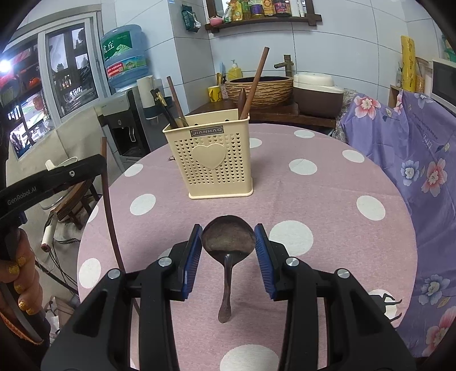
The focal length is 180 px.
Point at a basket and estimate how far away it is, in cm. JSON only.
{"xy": [211, 151], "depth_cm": 28.2}
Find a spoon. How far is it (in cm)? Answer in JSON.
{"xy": [227, 239], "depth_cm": 11.9}
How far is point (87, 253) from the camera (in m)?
0.262
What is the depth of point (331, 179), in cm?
34.2
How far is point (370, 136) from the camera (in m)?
0.529
